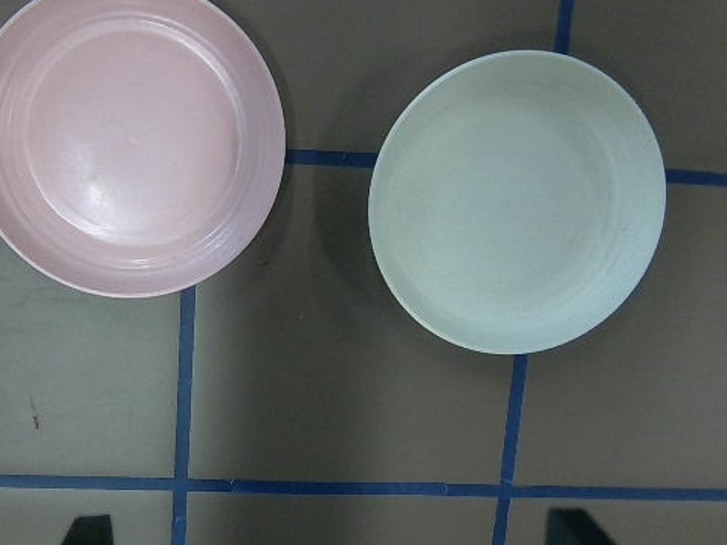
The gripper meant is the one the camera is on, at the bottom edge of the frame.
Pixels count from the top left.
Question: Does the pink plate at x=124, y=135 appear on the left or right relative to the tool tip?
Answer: Left.

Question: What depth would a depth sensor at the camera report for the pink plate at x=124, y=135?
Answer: 0.471 m.

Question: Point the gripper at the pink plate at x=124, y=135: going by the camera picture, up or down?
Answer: Up.

